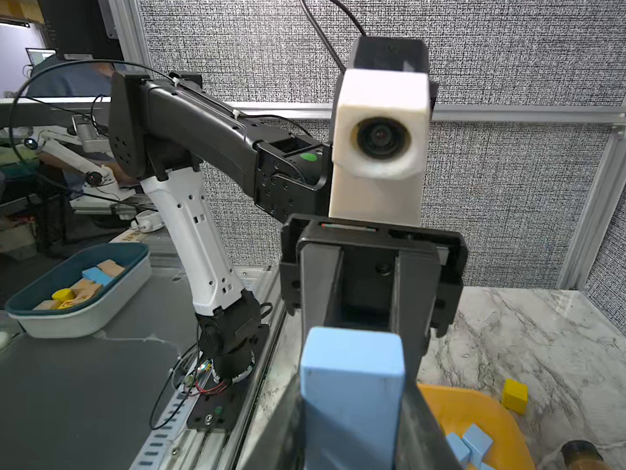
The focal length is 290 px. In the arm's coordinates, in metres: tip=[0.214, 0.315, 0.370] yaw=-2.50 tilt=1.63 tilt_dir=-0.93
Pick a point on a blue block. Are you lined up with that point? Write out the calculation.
Blue block: at (352, 369)
Where the gripper would land if lowered straight down: (353, 392)
Gap right in the image ≈ -0.001 m
Gap up in the image ≈ -0.009 m, ignoring height (the point only appears above the landing spot because of the viewpoint)
Image right, in the arm's axes = (cos(yaw), sin(yaw)) = (cos(-2.50), sin(-2.50)) = (-0.801, -0.598)
Image up, in the arm's axes = (-sin(yaw), cos(yaw)) = (0.598, -0.801)
Move = gap right × image right + gap up × image up = -0.001 × (-0.801, -0.598) + (-0.009) × (0.598, -0.801) = (-0.005, 0.008) m
Goal = tip + move = (0.214, 0.315) + (-0.005, 0.008) = (0.209, 0.323) m
Distance to move = √((-0.005)² + 0.008²) = 0.009 m
Lined up (within 0.02 m)? 0.009 < 0.02, so yes
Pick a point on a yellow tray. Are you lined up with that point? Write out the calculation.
Yellow tray: at (462, 407)
Where the gripper would land if lowered straight down: (353, 392)
Gap right in the image ≈ 0.170 m
Gap up in the image ≈ 0.231 m, ignoring height (the point only appears below the landing spot because of the viewpoint)
Image right, in the arm's axes = (cos(yaw), sin(yaw)) = (cos(-2.50), sin(-2.50)) = (-0.801, -0.598)
Image up, in the arm's axes = (-sin(yaw), cos(yaw)) = (0.598, -0.801)
Move = gap right × image right + gap up × image up = 0.170 × (-0.801, -0.598) + 0.231 × (0.598, -0.801) = (0.002, -0.287) m
Goal = tip + move = (0.214, 0.315) + (0.002, -0.287) = (0.216, 0.028) m
Distance to move = √(0.002² + (-0.287)²) = 0.287 m
Lined up (within 0.02 m)? 0.287 ≥ 0.02, so no
